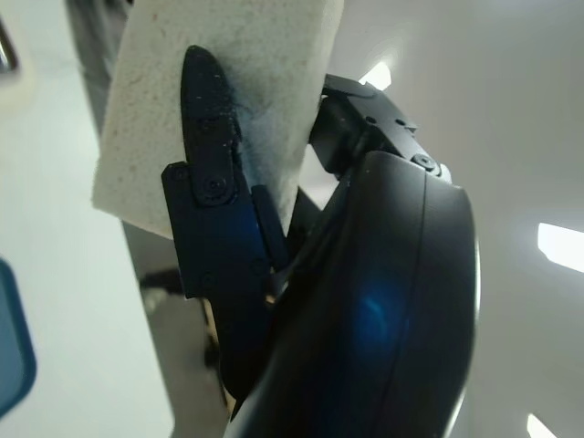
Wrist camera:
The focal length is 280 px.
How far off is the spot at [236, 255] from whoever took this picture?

Depth: 0.073 meters.

